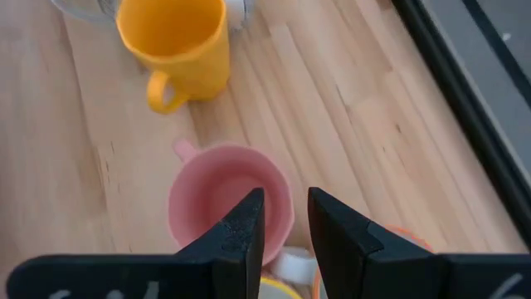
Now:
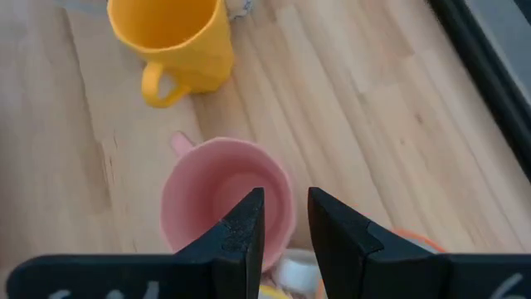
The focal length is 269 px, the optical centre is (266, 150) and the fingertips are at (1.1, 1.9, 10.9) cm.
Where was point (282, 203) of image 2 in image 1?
[279, 203]
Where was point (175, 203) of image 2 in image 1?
[181, 202]
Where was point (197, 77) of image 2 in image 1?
[197, 86]
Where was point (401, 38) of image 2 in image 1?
[382, 56]
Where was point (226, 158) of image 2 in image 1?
[228, 161]
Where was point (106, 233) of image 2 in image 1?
[102, 234]
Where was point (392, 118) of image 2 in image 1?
[375, 127]
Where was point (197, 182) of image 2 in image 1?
[200, 183]
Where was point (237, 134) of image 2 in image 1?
[233, 139]
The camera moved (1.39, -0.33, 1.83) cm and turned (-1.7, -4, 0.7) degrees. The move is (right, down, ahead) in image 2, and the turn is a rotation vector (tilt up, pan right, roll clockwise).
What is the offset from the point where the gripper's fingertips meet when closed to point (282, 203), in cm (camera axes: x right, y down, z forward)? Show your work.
Match in image 1: (279, 203)
Lens distortion: small
With the camera's turn undone = (279, 203) rotated by (1.7, 4, -0.7) degrees = (298, 195)
Shift in x = 298 - 282 = 16 px
Pixels from centre = 298 - 266 = 32 px
Depth = (focal length × move right - pixels from centre × move ahead) / shift = (269 × 1.39 - 32 × 1.83) / 16 = (373.91 - 58.56) / 16 = 315.35 / 16 = 19.7 cm
Right of the camera = (x - centre x) × depth / focal length = (282 - 266) × 19.7 / 269 = 1.2 cm
Down from the camera = (y - centre y) × depth / focal length = (203 - 150) × 19.7 / 269 = 3.9 cm
From the fingertips = (right, down, depth) - fingertips = (1.2, 3.9, 19.7) - (1.1, 1.9, 10.9) = (0.1, 2.0, 8.8) cm
If I closed now, would that point be between the fingertips? no
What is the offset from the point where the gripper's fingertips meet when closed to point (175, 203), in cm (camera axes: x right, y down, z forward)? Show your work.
Match in image 1: (181, 202)
Lens distortion: small
With the camera's turn undone = (181, 202) rotated by (1.7, 4, -0.7) degrees = (202, 194)
Shift in x = 202 - 175 = 27 px
Pixels from centre = 202 - 266 = -64 px
Depth = (focal length × move right - pixels from centre × move ahead) / shift = (269 × 1.39 - (-64) × 1.83) / 27 = (373.91 - (-117.12)) / 27 = 491.03 / 27 = 18.2 cm
Right of the camera = (x - centre x) × depth / focal length = (175 - 266) × 18.2 / 269 = -6.2 cm
Down from the camera = (y - centre y) × depth / focal length = (203 - 150) × 18.2 / 269 = 3.6 cm
From the fingertips = (right, down, depth) - fingertips = (-6.2, 3.6, 18.2) - (1.1, 1.9, 10.9) = (-7.3, 1.7, 7.3) cm
If I closed now, would that point be between the fingertips? no
